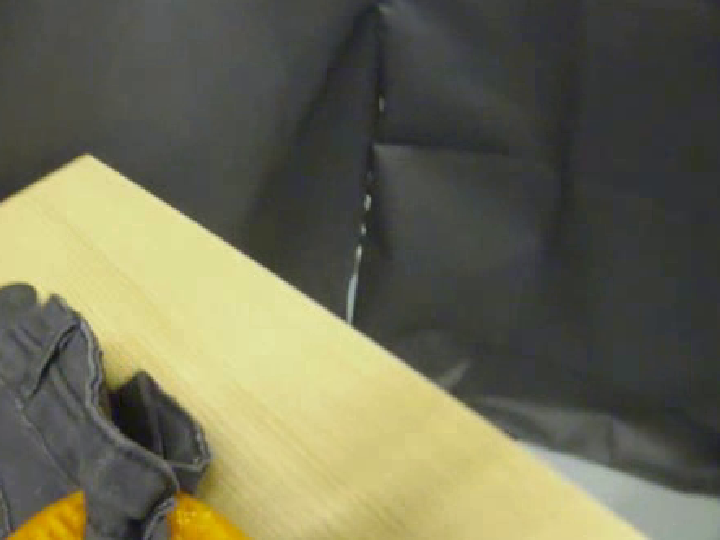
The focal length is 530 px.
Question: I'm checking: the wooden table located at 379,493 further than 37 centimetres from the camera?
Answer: No.

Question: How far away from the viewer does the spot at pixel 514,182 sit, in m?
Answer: Approx. 0.710 metres.

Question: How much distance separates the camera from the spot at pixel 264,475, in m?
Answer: Approx. 0.197 metres.

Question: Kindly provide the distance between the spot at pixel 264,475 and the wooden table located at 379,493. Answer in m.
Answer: Approx. 0.048 metres.

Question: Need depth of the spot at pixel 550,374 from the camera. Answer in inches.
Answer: Approx. 35.9 inches.

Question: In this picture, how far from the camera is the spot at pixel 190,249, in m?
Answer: Approx. 0.309 metres.

